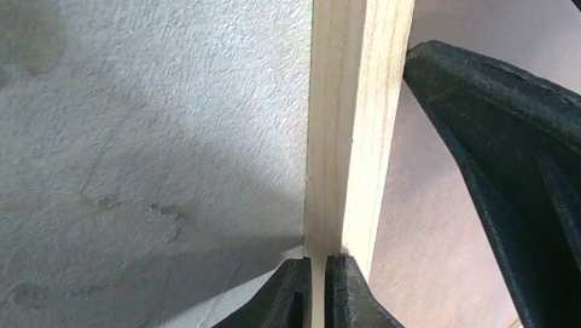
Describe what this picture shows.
A close-up shows a pale strip of wood running from top to bottom between a grey, textured surface and a pinkish-brown one, with dark gripper fingers at the right and bottom.
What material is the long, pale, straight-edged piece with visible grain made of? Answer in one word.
Wood
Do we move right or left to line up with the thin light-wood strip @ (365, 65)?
Right.
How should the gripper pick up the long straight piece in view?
Close the fingers on its two long opposite sides and lift gently, keeping it level so it doesn't twist.
